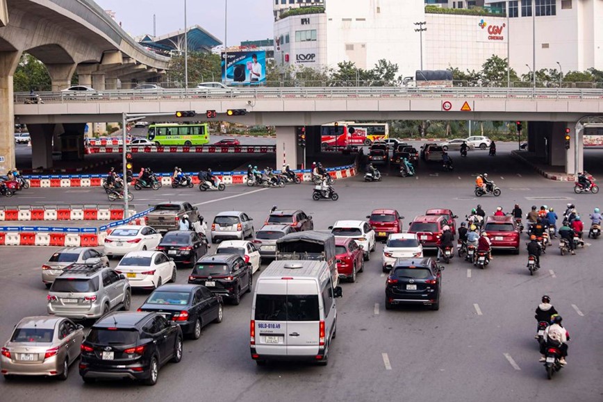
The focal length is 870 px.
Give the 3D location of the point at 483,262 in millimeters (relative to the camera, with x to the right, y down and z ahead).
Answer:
(6327, 2153, 30375)

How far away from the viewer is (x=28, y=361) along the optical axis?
17.8m

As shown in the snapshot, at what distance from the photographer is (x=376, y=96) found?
65000 mm

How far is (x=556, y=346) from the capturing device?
59.0 ft

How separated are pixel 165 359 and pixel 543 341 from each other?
8043 mm

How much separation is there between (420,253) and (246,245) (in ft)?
19.4

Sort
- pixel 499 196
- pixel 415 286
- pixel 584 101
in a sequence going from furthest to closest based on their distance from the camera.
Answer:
1. pixel 584 101
2. pixel 499 196
3. pixel 415 286

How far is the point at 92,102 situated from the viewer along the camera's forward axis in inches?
2655

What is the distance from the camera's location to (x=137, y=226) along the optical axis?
33.0 m

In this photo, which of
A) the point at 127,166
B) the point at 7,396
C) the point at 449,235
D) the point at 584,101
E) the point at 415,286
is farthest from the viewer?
the point at 584,101

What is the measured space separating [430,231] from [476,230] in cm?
175

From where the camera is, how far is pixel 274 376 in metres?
18.4

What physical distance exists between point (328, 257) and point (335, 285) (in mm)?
1562

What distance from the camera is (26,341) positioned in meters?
18.0

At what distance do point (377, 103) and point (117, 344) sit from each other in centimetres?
4907

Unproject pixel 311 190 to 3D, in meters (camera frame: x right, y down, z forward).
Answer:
(0.66, -0.68, 57.31)

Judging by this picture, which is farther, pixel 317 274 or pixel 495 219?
pixel 495 219

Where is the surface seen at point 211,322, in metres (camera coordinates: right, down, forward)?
(-2.38, 3.22, 23.09)

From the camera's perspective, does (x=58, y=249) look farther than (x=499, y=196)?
No

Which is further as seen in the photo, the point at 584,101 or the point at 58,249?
the point at 584,101

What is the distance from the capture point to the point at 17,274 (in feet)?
100

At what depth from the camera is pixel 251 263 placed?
2920 centimetres

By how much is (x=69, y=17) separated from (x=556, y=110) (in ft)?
126
